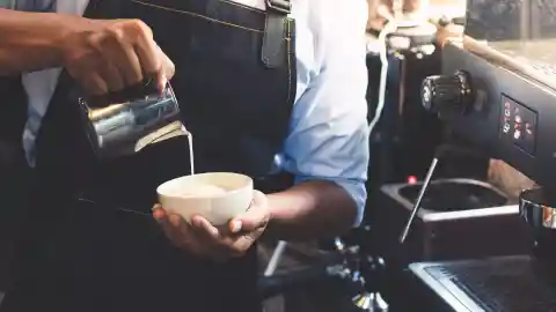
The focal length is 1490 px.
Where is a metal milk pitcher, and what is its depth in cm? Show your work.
Position in the image: (132, 121)
Edge pixels: (87, 133), (178, 110)
Size in pixels = sqrt((178 - 87)**2 + (133 - 110)**2) = 94 px
Actual size ~ 10.5 cm
Depth = focal length * actual size / size in pixels = 1490 * 10.5 / 94 = 166.4 cm
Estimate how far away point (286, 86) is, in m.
1.849
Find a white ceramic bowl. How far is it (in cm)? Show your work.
Position in the image: (207, 195)
Edge pixels: (159, 198), (251, 194)
Size in pixels = sqrt((251 - 159)**2 + (198 - 194)**2) = 92 px
Actual size ~ 10.1 cm
Depth = focal length * actual size / size in pixels = 1490 * 10.1 / 92 = 163.6 cm
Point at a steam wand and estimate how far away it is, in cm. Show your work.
Position in the image: (428, 183)
Edge pixels: (400, 243), (451, 146)
Size in pixels = sqrt((451 - 400)**2 + (243 - 146)**2) = 110 px
Actual size ~ 14.7 cm
Depth = focal length * actual size / size in pixels = 1490 * 14.7 / 110 = 199.1 cm
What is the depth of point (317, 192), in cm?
189.6
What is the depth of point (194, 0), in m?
1.770
